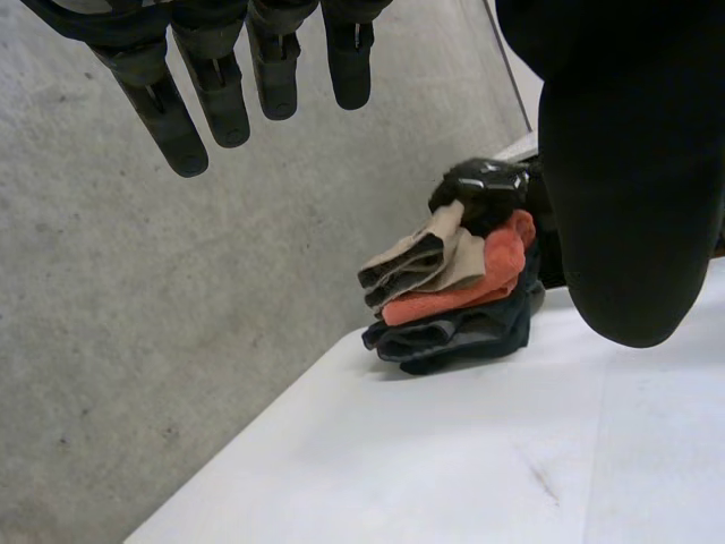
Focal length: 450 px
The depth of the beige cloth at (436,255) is 0.55 metres.
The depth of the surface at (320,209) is 1.00 metres.
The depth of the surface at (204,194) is 0.77 metres.
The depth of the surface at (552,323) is 0.61 metres.
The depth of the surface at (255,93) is 0.91 metres.
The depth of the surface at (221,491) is 0.57 metres.
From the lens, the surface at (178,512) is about 0.57 metres away.
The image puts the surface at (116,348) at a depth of 0.61 metres.
